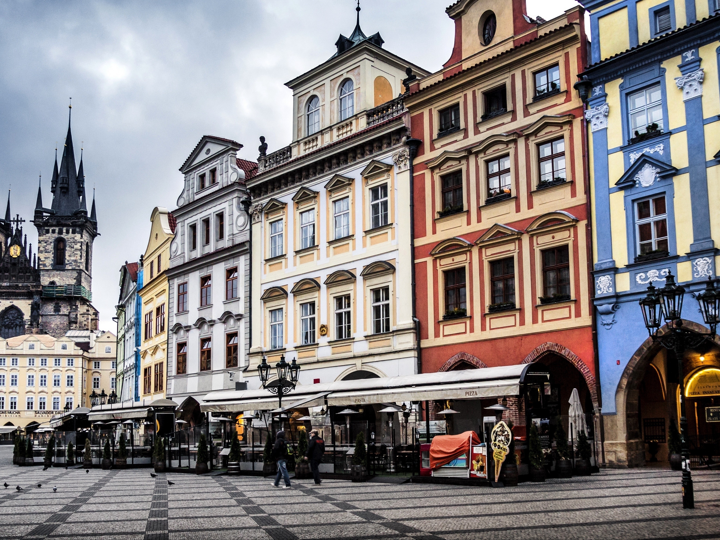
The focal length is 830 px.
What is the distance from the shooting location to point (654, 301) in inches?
702

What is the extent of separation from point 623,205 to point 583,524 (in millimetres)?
15239

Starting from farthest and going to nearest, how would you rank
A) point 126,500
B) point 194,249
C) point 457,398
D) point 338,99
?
point 194,249
point 338,99
point 457,398
point 126,500

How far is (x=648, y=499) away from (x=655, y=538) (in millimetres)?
4936

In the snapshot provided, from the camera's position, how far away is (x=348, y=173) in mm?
35934

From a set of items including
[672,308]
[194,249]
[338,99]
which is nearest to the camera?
[672,308]

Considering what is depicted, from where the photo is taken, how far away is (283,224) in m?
39.6

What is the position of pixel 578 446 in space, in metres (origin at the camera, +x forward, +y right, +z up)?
(23.40, 6.13, -4.95)

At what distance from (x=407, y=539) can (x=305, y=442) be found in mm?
14721

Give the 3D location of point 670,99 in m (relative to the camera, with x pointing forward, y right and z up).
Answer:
(25.64, 9.51, 5.24)

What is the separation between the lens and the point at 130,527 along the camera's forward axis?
14.4m

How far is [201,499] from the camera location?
64.3 ft

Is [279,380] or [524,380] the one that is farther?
[279,380]

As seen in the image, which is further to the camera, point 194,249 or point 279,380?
point 194,249

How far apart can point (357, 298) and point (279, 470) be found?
1274cm

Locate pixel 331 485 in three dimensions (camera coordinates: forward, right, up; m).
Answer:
(22.97, -0.80, -5.97)

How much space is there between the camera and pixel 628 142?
2651 cm

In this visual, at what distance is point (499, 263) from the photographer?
29.9 meters

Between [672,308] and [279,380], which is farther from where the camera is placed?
[279,380]

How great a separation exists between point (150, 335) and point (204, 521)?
40.9m

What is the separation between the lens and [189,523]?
14.8 m

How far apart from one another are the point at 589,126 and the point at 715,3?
5132 millimetres

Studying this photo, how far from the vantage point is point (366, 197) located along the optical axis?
35009 mm
